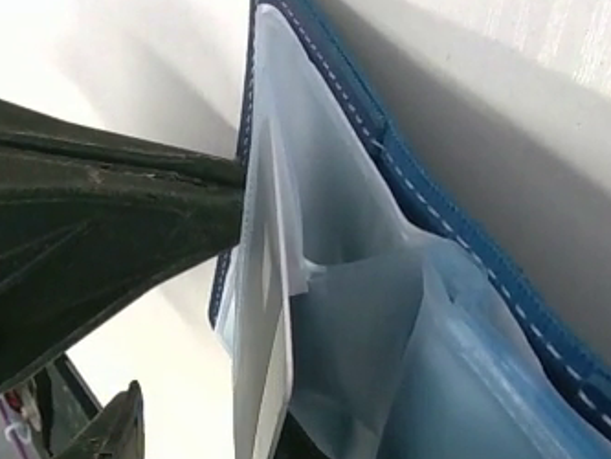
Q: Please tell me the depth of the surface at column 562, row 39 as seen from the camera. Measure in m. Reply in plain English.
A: Approximately 0.103m.
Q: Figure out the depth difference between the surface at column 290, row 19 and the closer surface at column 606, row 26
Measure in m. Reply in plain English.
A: About 0.037m further away.
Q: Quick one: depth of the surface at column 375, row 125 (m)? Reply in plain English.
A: The surface at column 375, row 125 sits about 0.118m away.
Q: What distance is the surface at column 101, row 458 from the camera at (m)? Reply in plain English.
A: Looks like 0.099m.
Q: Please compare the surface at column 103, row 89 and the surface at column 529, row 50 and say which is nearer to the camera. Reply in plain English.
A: I'd say the surface at column 529, row 50.
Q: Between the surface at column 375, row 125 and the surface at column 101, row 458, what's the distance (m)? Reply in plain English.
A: I'd say 0.066m.
